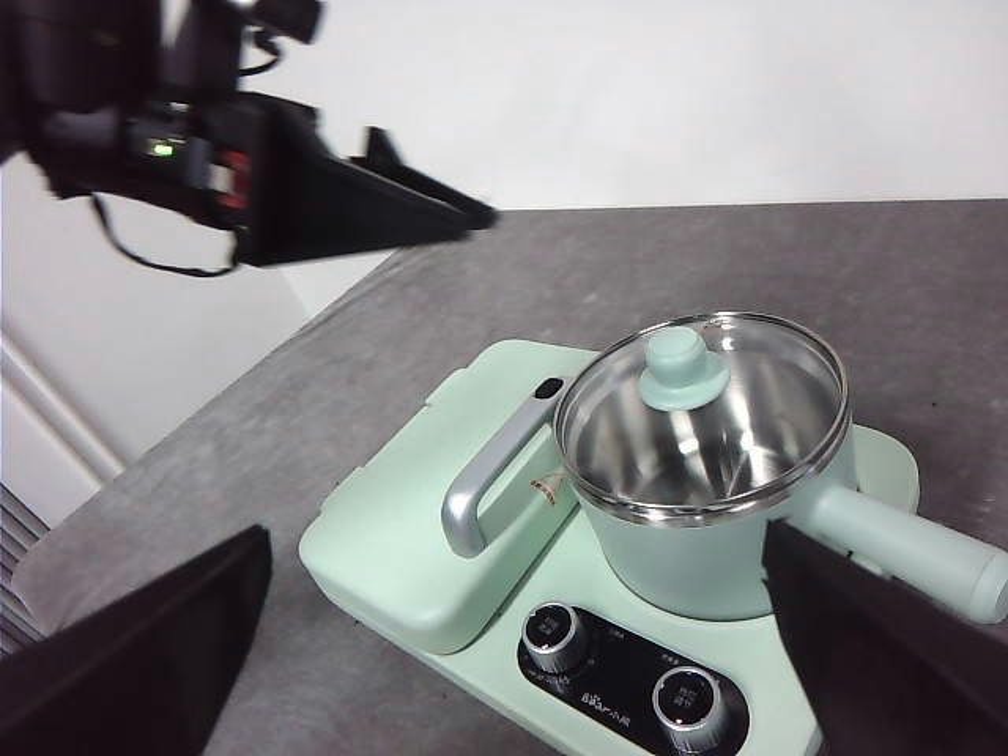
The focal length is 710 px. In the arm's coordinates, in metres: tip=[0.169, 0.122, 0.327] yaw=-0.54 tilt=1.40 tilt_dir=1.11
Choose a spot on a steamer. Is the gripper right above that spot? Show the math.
Steamer: pixel (709, 537)
Going straight down, the gripper lands: below the picture
Error right in the picture ≈ 0.028 m
Error up in the picture ≈ 0.161 m
Picture right, in the arm's axes = (cos(yaw), sin(yaw)) = (cos(-0.54), sin(-0.54)) = (0.858, -0.514)
Picture up, in the arm's axes = (-sin(yaw), cos(yaw)) = (0.514, 0.858)
Move = error right × picture right + error up × picture up = 0.028 × (0.858, -0.514) + 0.161 × (0.514, 0.858) = (0.107, 0.124) m
Goal = tip + move = (0.169, 0.122) + (0.107, 0.124) = (0.276, 0.246) m
Distance to move = √(0.107² + 0.124²) = 0.164 m
Lined up (within 0.02 m)? 0.164 ≥ 0.02, so no
